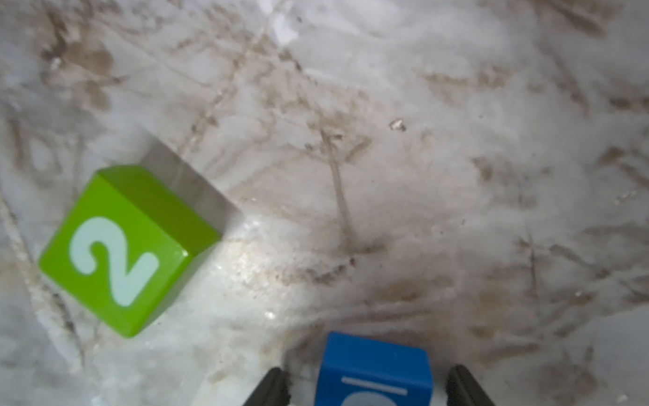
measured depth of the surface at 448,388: 9cm.
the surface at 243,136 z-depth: 9cm.
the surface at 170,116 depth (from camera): 9cm.
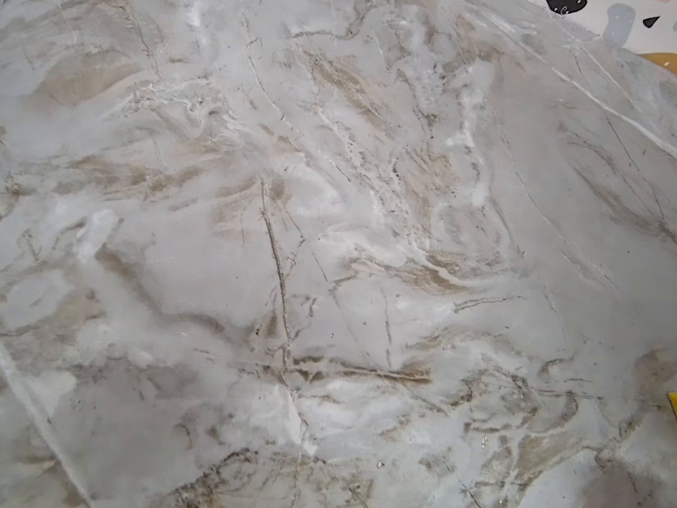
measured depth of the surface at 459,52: 41cm.
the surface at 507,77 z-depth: 42cm.
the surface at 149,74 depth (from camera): 27cm.
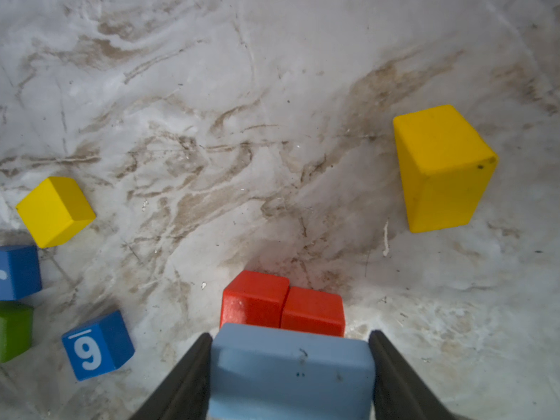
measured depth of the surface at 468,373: 13cm.
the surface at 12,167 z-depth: 17cm.
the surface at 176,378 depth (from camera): 7cm.
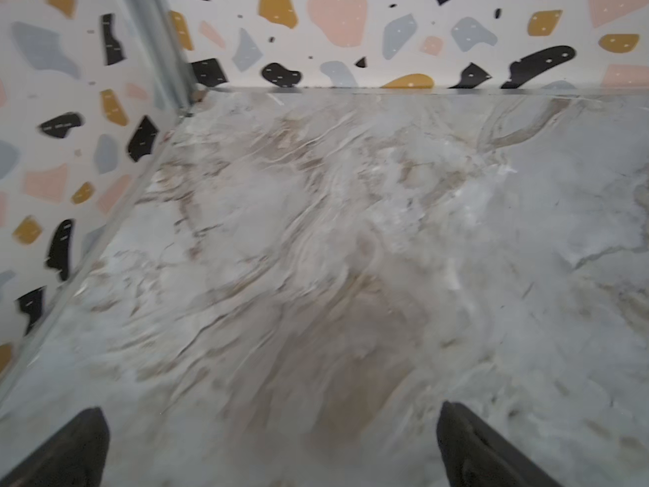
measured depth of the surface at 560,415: 18cm.
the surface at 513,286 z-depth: 22cm.
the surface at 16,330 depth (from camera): 26cm.
